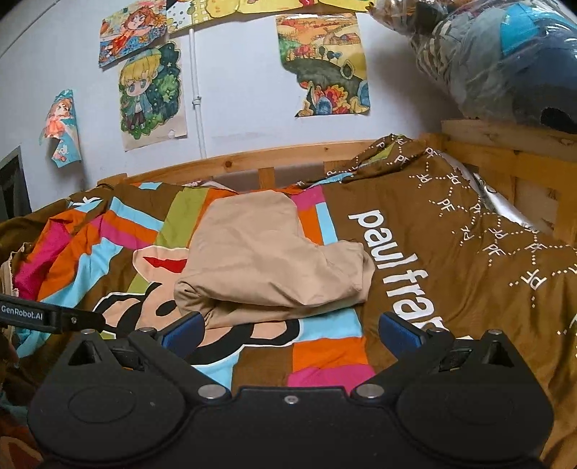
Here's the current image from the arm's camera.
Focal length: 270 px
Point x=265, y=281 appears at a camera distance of 33 cm.
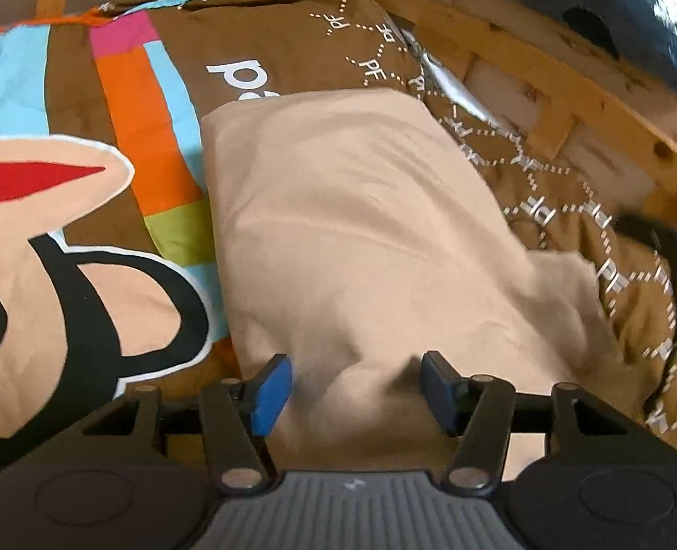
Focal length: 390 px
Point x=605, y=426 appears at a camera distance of 7 cm.
